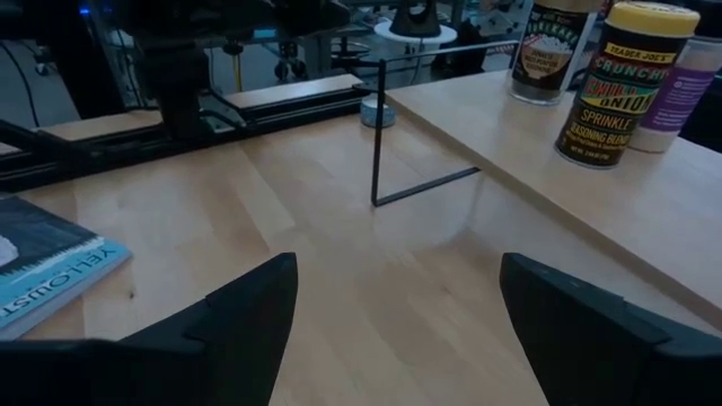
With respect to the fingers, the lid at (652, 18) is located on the right.
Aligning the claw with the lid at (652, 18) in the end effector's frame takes 16.5 centimeters right and 8.4 centimeters up.
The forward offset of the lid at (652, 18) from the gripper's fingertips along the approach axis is 15.0 centimeters.
